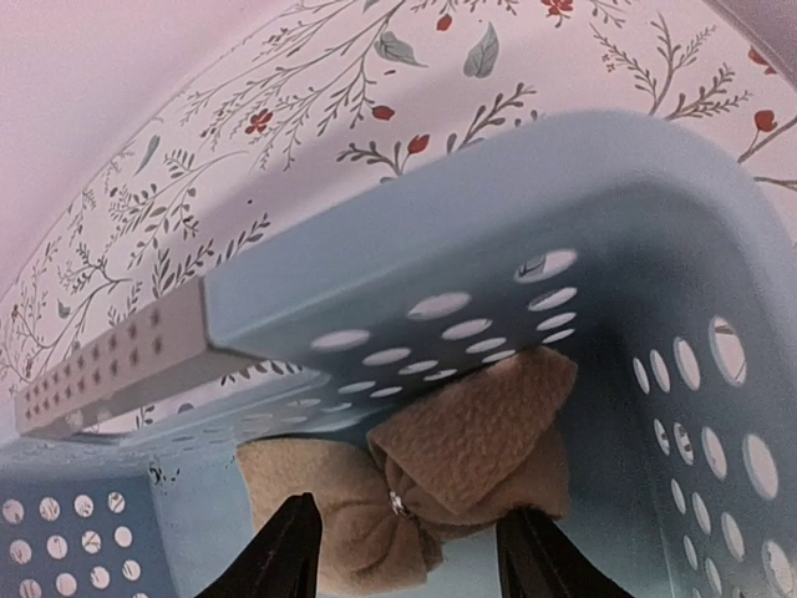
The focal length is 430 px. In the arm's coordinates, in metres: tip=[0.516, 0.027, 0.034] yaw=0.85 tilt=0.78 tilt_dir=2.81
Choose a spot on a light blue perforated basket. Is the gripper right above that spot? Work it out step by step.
Light blue perforated basket: at (604, 237)
Going straight down, the gripper lands at: (406, 513)
Gap right in the image ~ 0.046 m
Gap up in the image ~ 0.047 m
Image right, in the arm's axes = (cos(yaw), sin(yaw)) = (cos(0.85), sin(0.85)) = (0.660, 0.751)
Image up, in the arm's axes = (-sin(yaw), cos(yaw)) = (-0.751, 0.660)
Move = gap right * image right + gap up * image up = 0.046 * (0.660, 0.751) + 0.047 * (-0.751, 0.660) = (-0.005, 0.066) m
New position = tip + move = (0.516, 0.027) + (-0.005, 0.066) = (0.511, 0.093) m
Distance to move = sqrt((-0.005)**2 + 0.066**2) = 0.066 m
Lined up (within 0.02 m)? 0.066 >= 0.02, so no
